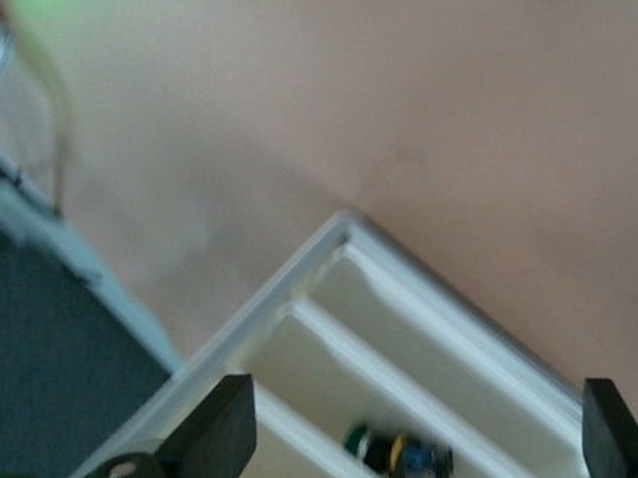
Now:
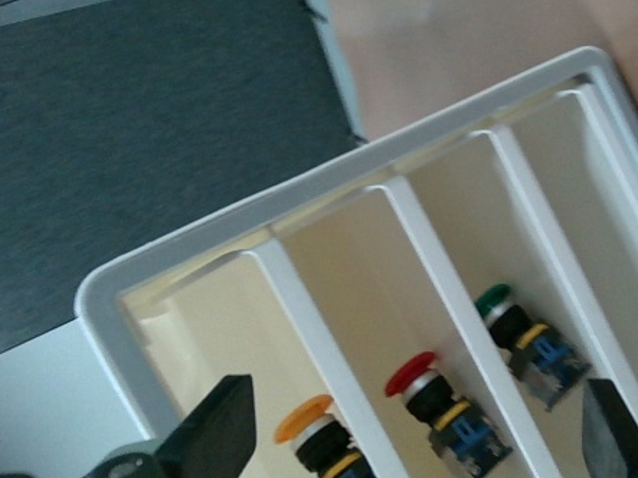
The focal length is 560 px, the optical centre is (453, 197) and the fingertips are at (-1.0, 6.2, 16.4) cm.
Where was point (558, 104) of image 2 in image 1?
[337, 264]
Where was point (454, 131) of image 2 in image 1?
[265, 319]
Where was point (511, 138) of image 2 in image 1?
[314, 305]
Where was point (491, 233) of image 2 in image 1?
[331, 386]
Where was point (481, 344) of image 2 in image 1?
[364, 477]
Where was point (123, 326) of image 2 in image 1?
out of view
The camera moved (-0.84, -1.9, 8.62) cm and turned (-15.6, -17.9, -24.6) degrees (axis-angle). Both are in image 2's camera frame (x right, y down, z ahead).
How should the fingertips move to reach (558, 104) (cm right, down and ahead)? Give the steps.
Match in image 1: (337, 264)
Lens distortion: small
With the camera's turn undone = (337, 264) rotated by (15.6, 17.9, 24.6) degrees = (525, 97)
Disparity in x = 525 - 558 = -33 px
Pixels from centre = 525 - 453 = 72 px
Depth = (focal length * move right - pixels from centre * move ahead) / disparity = (560 * (-0.84) - 72 * 8.62) / (-33) = (-470.4 - 620.64) / (-33) = -1091.04 / (-33) = 33.1 cm
Right of the camera = (x - centre x) * depth / focal length = (558 - 453) * 33.1 / 560 = 6.2 cm
Down from the camera = (y - centre y) * depth / focal length = (104 - 197) * 33.1 / 560 = -5.5 cm
Offset = (right, down, depth) - fingertips = (6.2, -5.5, 33.1) - (-1.0, 6.2, 16.4) = (7.2, -11.7, 16.7) cm
Between the fingers? no
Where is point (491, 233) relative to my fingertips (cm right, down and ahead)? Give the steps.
Match in image 1: (331, 386)
Lens distortion: small
With the camera's turn undone = (331, 386) rotated by (15.6, 17.9, 24.6) degrees = (474, 201)
Disparity in y = 201 - 233 = -32 px
Pixels from centre = 201 - 197 = 4 px
Depth = (focal length * move down - pixels from centre * move ahead) / disparity = (560 * (-1.9) - 4 * 8.62) / (-32) = (-1064 - 34.48) / (-32) = -1098.48 / (-32) = 34.3 cm
Right of the camera = (x - centre x) * depth / focal length = (491 - 453) * 34.3 / 560 = 2.3 cm
Down from the camera = (y - centre y) * depth / focal length = (233 - 197) * 34.3 / 560 = 2.2 cm
Offset = (right, down, depth) - fingertips = (2.3, 2.2, 34.3) - (-1.0, 6.2, 16.4) = (3.3, -4.0, 17.9) cm
Between the fingers? no
